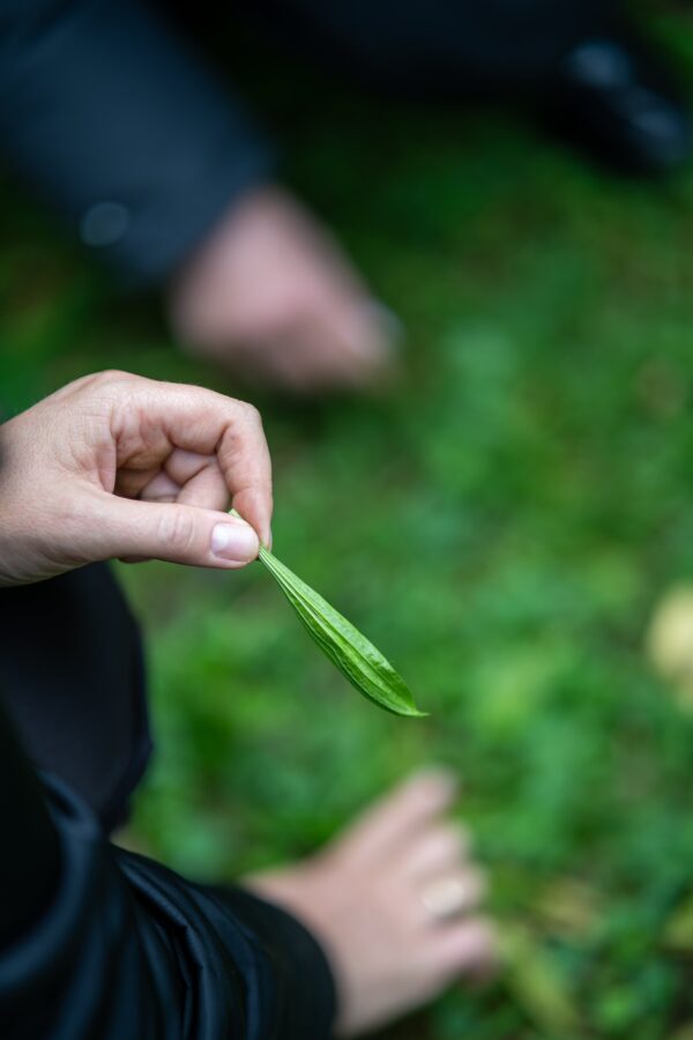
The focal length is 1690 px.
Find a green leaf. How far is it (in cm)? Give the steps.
Location: (343, 643)
Edges: (232, 511), (417, 717)
Apparent size = √((417 − 232)² + (717 − 511)²) = 277 px
Real size ≈ 8.5 cm
Distance from the camera = focal length × real size / apparent size = 1690 × 8.5 / 277 = 51.9 cm
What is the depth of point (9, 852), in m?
0.454
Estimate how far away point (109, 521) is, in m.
0.509
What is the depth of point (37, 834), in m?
0.465
